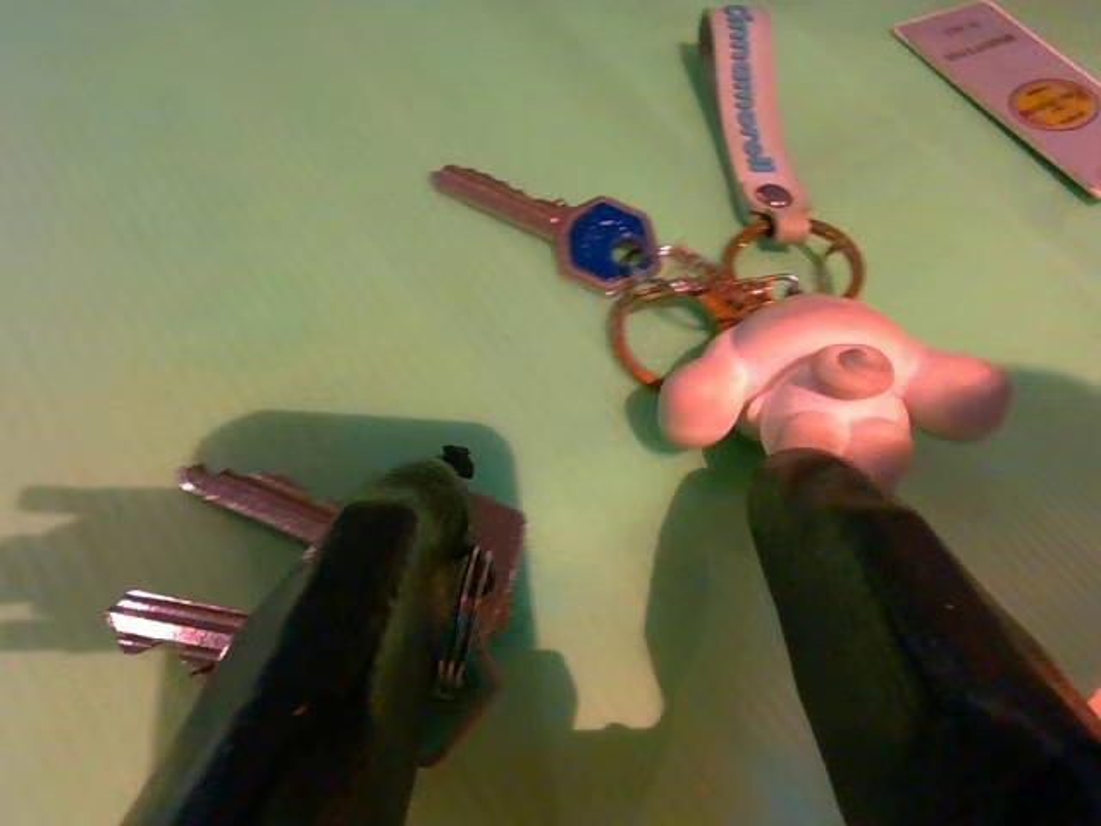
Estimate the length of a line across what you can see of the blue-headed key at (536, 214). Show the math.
Actual size ≈ 5.1 cm
Edge pixels: (437, 172), (657, 266)
Size in the image = √((657 − 437)² + (266 − 172)²) = 239 px
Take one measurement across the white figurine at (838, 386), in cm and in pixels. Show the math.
Actual size ≈ 5.1 cm
Edge pixels: (699, 358), (1001, 420)
Size in the image = √((1001 − 699)² + (420 − 358)²) = 308 px
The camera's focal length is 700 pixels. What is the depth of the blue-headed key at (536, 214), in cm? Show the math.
Distance from the camera = focal length × actual size ÷ size in the image = 700 × 5.1 ÷ 239 = 14.9 cm
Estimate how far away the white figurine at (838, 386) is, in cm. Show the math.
Distance from the camera = focal length × actual size ÷ size in the image = 700 × 5.1 ÷ 308 = 11.6 cm
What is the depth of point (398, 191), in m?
0.147
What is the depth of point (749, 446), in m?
0.132
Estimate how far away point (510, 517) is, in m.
0.117
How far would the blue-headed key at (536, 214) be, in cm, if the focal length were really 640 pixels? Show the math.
Distance from the camera = focal length × actual size ÷ size in the image = 640 × 5.1 ÷ 239 = 13.7 cm
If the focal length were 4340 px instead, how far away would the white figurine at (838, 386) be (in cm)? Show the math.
Distance from the camera = focal length × actual size ÷ size in the image = 4340 × 5.1 ÷ 308 = 71.9 cm
